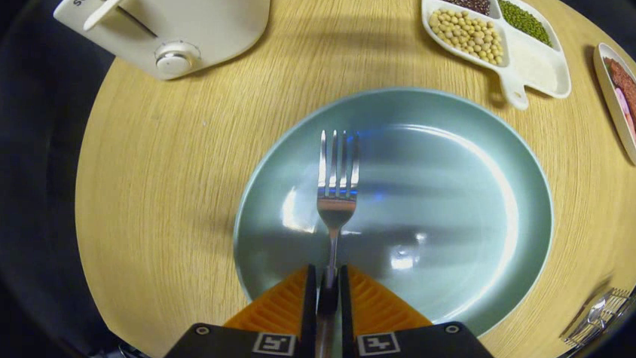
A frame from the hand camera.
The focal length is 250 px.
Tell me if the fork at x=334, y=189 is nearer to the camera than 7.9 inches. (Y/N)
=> Y
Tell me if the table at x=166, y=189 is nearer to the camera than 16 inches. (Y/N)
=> Y
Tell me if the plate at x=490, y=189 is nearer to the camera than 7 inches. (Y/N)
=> Y
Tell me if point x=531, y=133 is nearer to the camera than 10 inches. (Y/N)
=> Y
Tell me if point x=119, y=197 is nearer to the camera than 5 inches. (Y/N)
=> N
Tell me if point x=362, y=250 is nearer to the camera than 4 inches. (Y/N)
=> N
